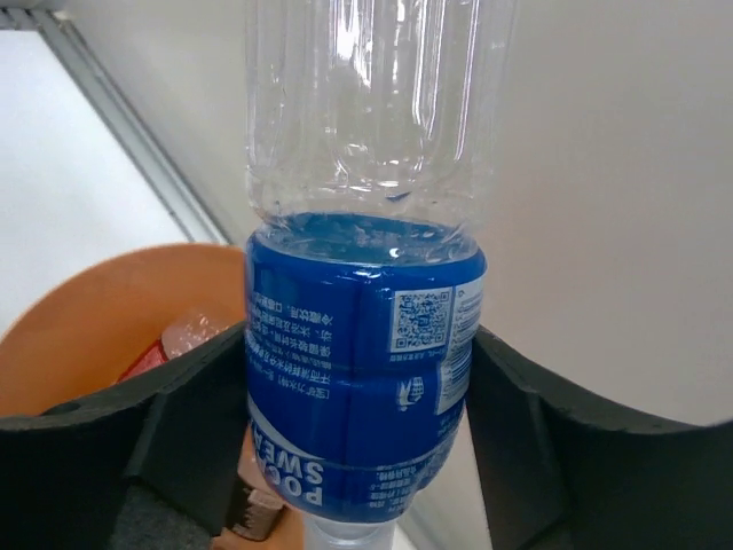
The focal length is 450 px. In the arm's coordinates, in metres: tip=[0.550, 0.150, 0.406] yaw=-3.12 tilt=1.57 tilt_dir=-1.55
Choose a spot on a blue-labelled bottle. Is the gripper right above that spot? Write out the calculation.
Blue-labelled bottle: at (393, 309)
Where the gripper would land: (359, 329)
Gap right in the image ~ -0.014 m (measured in the arm's xy plane; from this camera angle, the point appears right of the landing spot)
Gap up in the image ~ -0.024 m (measured in the arm's xy plane; from this camera angle, the point appears above the landing spot)
Image right, in the arm's axes = (cos(yaw), sin(yaw)) = (cos(-3.12), sin(-3.12)) = (-1.000, -0.022)
Image up, in the arm's axes = (-sin(yaw), cos(yaw)) = (0.022, -1.000)
Move = gap right * image right + gap up * image up = -0.014 * (-1.000, -0.022) + (-0.024) * (0.022, -1.000) = (0.013, 0.024) m
New position = tip + move = (0.550, 0.150) + (0.013, 0.024) = (0.563, 0.174) m
Distance to move = sqrt(0.013**2 + 0.024**2) = 0.027 m
Lined up (within 0.02 m)? 0.027 >= 0.02, so no
